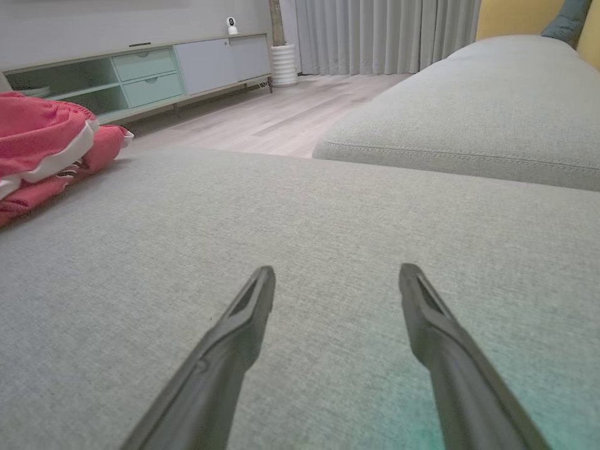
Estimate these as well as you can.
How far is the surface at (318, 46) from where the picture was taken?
371.2 centimetres
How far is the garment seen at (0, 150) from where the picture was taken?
28.8 centimetres
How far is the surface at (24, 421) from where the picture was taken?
12.1 centimetres
